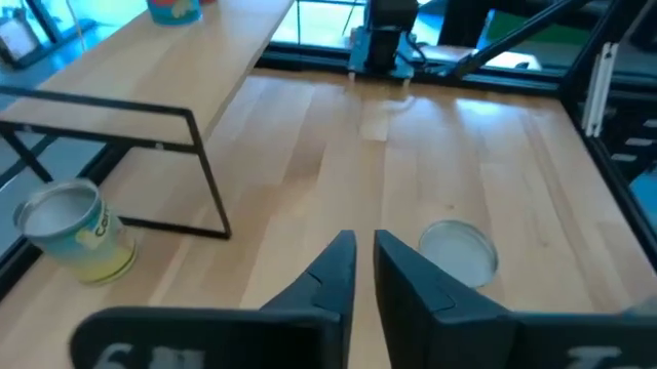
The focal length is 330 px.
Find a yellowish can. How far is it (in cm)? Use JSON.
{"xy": [71, 231], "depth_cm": 29.1}
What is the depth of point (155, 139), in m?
0.293
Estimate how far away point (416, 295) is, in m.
0.066
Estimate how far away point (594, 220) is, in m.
0.440
